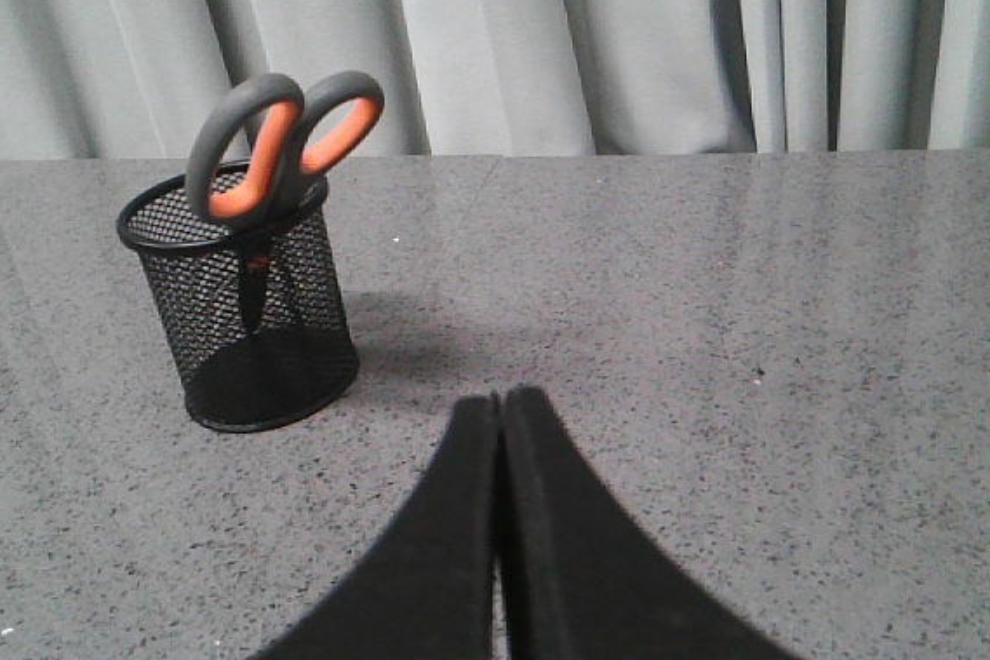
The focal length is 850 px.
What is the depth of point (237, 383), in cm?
36.8
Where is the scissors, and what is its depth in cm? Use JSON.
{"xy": [286, 168], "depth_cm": 32.5}
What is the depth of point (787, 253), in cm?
46.9
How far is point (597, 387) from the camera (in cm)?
38.1
